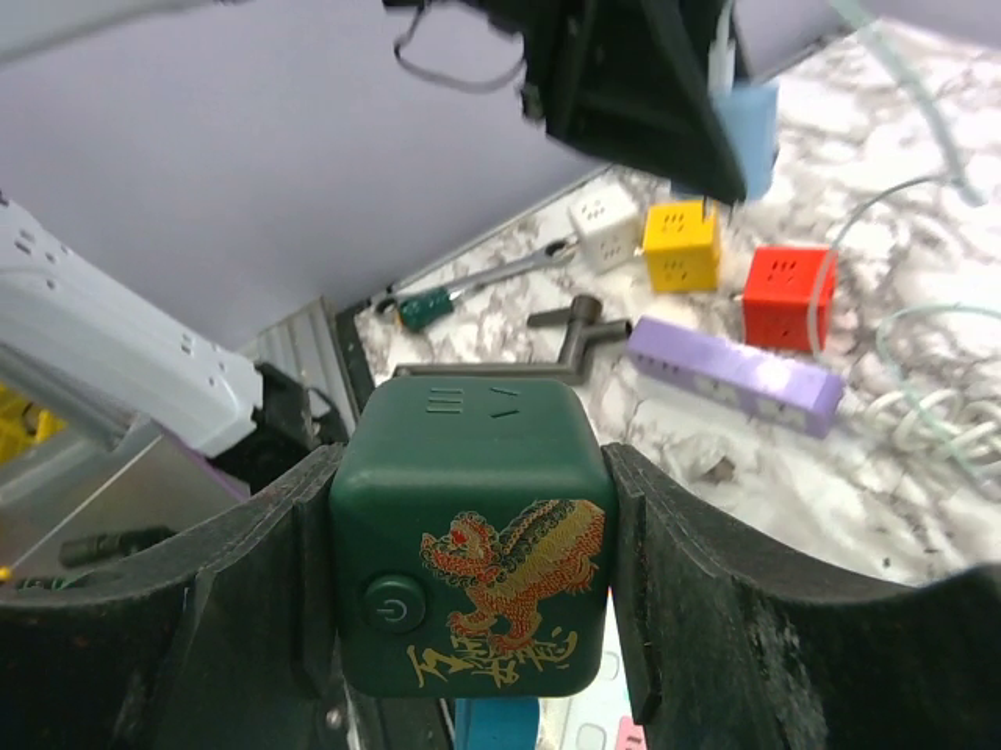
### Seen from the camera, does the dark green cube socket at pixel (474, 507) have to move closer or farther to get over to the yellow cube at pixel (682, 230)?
farther

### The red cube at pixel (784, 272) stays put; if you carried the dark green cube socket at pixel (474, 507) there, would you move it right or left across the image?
right

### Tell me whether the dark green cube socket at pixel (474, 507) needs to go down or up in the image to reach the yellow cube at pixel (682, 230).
up

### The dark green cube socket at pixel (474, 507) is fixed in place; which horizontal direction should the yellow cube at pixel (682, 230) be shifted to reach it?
left

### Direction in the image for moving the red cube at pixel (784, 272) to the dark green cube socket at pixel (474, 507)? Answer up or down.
down

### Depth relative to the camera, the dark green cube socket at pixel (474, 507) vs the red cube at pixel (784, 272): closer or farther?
closer

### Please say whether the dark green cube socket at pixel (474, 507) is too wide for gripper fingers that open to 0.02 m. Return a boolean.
true

